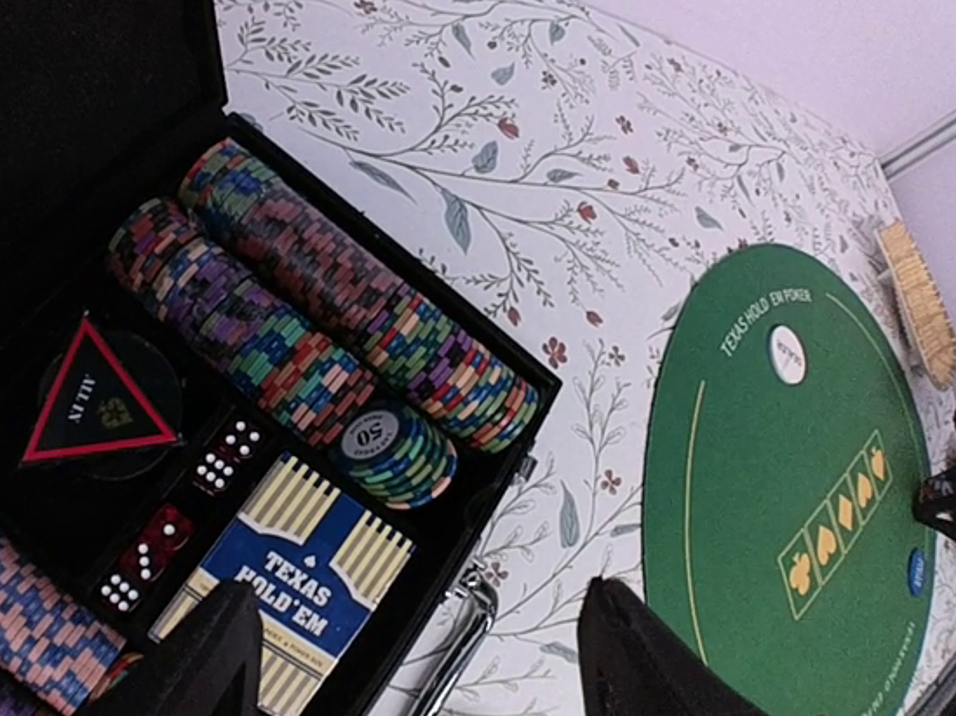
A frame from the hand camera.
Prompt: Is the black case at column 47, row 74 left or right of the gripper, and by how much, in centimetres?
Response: left 13.0cm

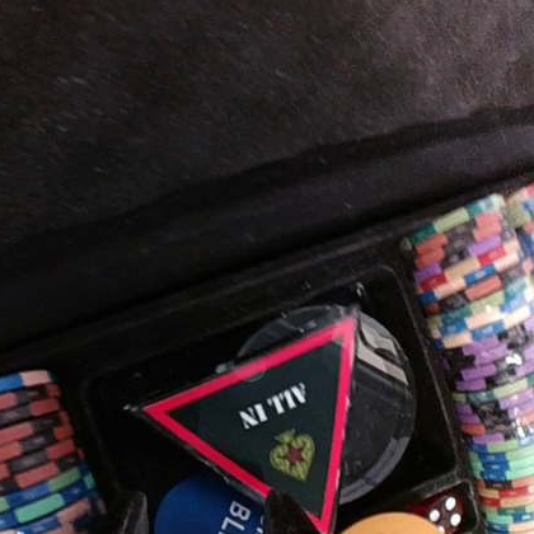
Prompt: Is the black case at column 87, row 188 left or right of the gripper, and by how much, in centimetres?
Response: left 2.7cm

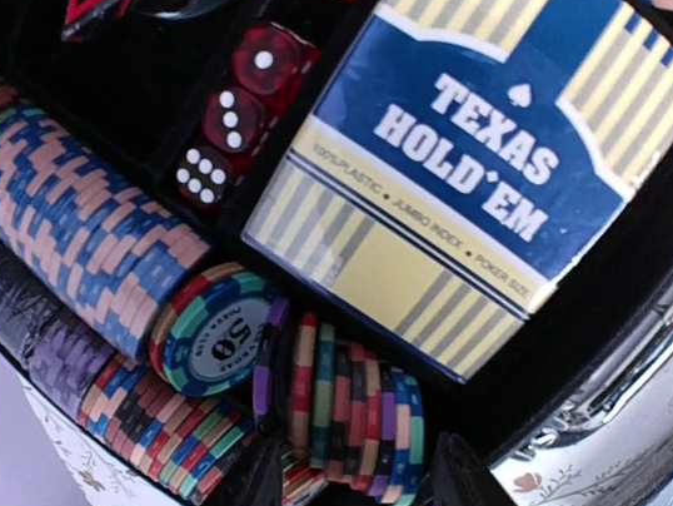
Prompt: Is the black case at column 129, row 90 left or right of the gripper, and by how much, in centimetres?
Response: left 6.1cm

